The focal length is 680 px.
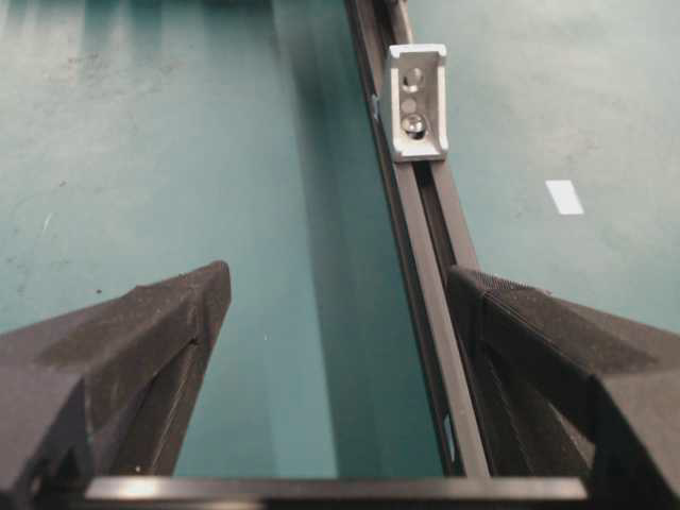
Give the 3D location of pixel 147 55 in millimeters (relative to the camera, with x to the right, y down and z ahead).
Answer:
(-83, -89, 309)

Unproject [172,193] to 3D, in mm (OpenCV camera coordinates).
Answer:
(-61, -22, 263)

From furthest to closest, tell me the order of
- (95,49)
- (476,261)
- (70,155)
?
(95,49) → (70,155) → (476,261)

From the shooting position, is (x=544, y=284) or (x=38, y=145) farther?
(x=38, y=145)

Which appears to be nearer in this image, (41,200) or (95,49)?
(41,200)

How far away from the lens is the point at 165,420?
0.13 m

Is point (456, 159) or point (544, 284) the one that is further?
point (456, 159)

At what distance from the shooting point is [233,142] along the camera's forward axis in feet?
0.92

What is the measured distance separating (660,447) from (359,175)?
198mm

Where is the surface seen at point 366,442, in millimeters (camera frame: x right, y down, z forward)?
(11, 60, 210)

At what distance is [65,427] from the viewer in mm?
89

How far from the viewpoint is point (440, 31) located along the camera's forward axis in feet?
1.11

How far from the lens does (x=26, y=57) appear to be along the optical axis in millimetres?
302

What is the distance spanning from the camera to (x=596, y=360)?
0.316 feet

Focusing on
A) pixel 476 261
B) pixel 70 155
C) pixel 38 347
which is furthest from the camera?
pixel 70 155

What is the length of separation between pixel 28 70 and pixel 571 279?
245 millimetres

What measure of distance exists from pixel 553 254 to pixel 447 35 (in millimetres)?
136

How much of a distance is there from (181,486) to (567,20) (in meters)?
0.34

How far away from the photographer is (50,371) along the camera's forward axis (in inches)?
3.58

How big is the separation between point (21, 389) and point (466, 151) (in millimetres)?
231

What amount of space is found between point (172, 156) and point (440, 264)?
12.4 centimetres

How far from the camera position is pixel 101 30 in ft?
1.04

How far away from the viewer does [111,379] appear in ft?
0.31
